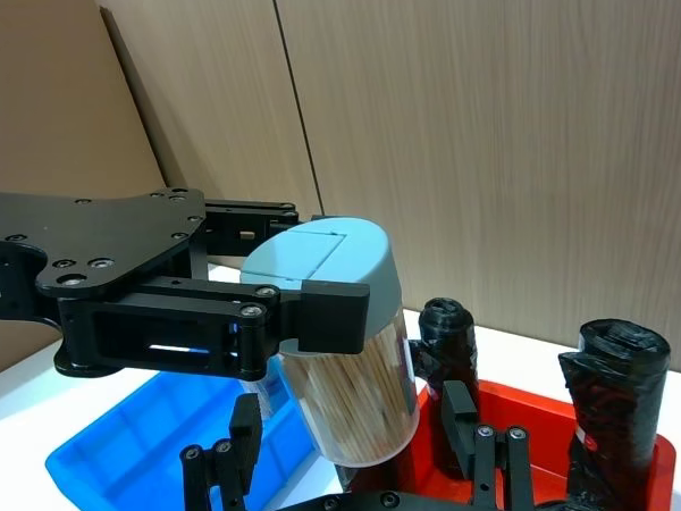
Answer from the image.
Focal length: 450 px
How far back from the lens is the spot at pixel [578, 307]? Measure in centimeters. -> The z-distance from the camera to the spot at pixel [578, 307] is 47.6 cm.
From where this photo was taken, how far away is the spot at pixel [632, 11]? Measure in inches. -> The camera is separated from the spot at pixel [632, 11] by 13.4 in.
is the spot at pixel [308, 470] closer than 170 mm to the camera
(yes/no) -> no
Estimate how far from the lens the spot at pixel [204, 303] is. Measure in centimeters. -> The spot at pixel [204, 303] sits 12.3 cm from the camera.
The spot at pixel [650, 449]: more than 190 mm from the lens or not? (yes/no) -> yes
